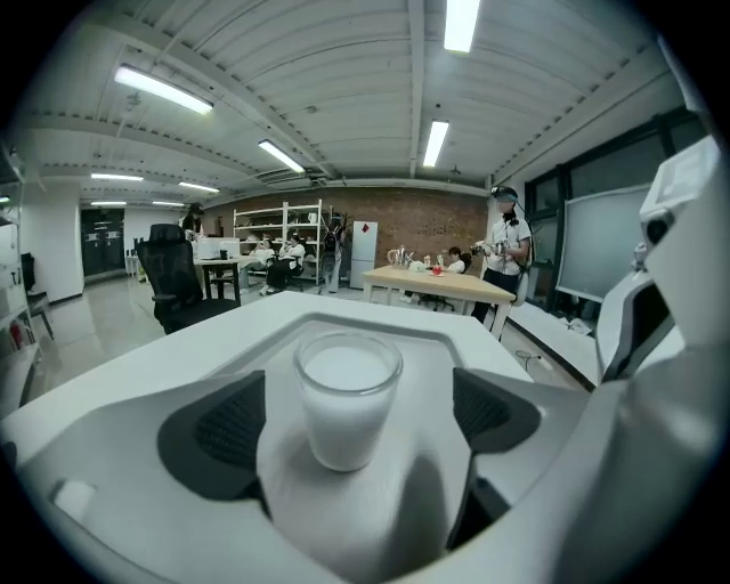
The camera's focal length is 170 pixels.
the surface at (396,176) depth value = 12 feet
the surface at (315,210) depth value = 12 feet
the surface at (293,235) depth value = 11 feet
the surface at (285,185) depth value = 13 feet
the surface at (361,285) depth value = 12 feet
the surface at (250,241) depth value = 13 feet
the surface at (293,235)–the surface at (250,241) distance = 5 feet
